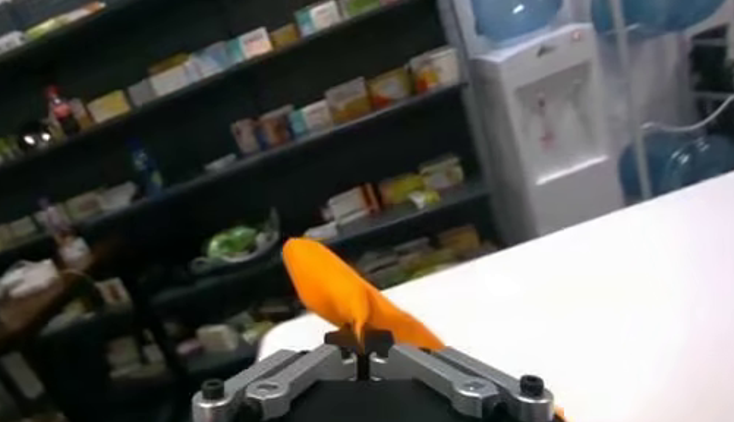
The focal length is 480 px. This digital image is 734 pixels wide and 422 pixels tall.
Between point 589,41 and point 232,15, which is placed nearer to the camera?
point 589,41

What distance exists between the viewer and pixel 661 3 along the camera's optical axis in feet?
4.72

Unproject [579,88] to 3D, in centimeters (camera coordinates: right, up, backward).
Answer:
(65.1, 37.6, -153.1)

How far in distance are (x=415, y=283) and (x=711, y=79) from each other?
1.70m

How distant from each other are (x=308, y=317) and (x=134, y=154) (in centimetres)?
132.9

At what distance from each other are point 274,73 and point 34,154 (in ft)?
2.98

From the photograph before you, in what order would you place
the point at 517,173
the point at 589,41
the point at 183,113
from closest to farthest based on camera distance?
the point at 589,41
the point at 517,173
the point at 183,113

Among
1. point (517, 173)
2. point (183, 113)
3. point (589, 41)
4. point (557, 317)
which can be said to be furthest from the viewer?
point (183, 113)

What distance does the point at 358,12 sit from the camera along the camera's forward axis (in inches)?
59.96

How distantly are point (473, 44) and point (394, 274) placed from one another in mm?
900

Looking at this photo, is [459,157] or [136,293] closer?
[136,293]

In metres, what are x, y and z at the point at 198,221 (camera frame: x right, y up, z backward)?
(-0.712, -0.046, -1.983)

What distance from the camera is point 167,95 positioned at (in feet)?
5.14

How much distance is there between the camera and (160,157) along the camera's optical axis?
1902 millimetres

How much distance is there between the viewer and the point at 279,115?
1.80 metres

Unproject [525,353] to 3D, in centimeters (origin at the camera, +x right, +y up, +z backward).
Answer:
(15.0, -13.6, -46.7)

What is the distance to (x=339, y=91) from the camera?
1743 mm

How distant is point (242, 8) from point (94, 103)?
632 millimetres

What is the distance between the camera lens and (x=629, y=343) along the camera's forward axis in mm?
435

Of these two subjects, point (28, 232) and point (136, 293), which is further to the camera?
point (28, 232)

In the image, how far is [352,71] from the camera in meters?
1.83

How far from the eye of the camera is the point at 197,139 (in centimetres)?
188.7

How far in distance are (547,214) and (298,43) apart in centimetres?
99.6
